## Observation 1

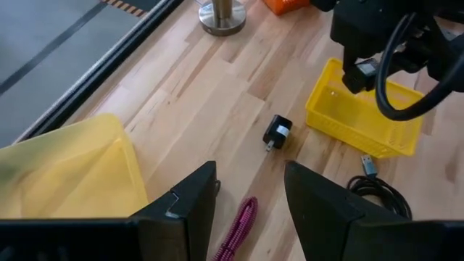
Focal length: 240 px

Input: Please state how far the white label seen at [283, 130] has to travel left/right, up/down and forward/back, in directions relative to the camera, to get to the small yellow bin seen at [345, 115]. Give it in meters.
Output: Right 0.119 metres, up 0.026 metres and forward 0.050 metres.
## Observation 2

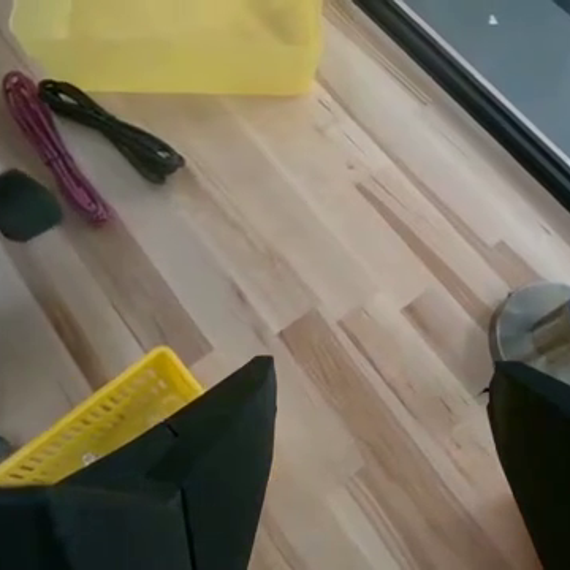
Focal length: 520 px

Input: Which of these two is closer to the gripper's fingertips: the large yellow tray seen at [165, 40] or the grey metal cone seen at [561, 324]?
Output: The grey metal cone.
